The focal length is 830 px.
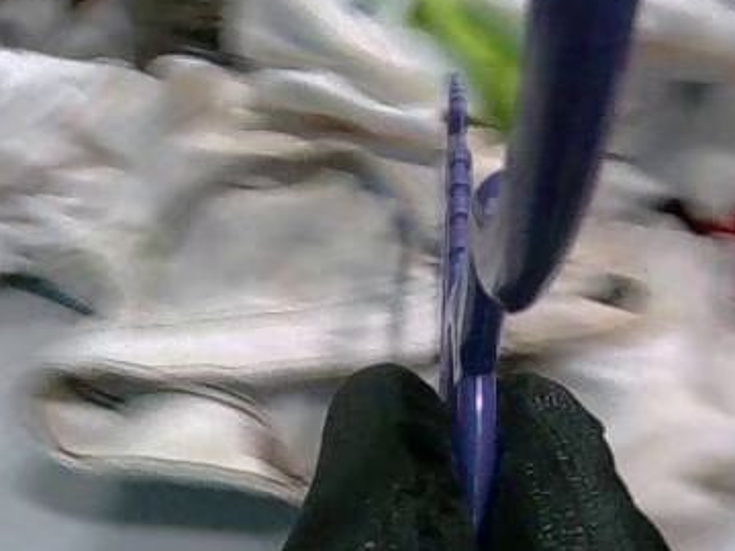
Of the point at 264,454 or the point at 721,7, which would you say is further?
the point at 721,7

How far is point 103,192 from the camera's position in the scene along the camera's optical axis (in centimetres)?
39.6

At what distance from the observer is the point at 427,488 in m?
0.07

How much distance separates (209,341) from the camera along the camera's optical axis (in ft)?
0.88

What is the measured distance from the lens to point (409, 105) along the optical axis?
0.33 meters

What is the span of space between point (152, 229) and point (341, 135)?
0.279 feet

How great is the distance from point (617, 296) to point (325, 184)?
126 millimetres

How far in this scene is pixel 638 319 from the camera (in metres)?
0.33

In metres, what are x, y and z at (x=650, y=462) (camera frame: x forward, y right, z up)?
(0.264, 0.093, -0.061)

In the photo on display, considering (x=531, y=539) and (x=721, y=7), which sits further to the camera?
(x=721, y=7)

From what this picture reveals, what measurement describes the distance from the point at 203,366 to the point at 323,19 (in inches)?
7.61

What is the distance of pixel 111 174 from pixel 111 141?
16 millimetres

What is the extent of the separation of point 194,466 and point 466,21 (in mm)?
260

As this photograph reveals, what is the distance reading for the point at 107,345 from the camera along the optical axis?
0.26 metres

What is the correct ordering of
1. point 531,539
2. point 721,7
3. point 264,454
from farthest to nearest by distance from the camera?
point 721,7 > point 264,454 > point 531,539

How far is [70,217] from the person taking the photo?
39.0cm

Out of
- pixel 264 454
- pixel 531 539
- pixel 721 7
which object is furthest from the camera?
pixel 721 7

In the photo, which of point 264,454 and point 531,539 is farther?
point 264,454

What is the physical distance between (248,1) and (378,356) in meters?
0.23

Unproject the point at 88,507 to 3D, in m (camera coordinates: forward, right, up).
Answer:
(0.270, -0.092, -0.077)

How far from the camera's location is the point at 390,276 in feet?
0.98

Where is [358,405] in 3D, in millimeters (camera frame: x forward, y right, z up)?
(82, -1, -13)

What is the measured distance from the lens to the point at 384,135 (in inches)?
12.46
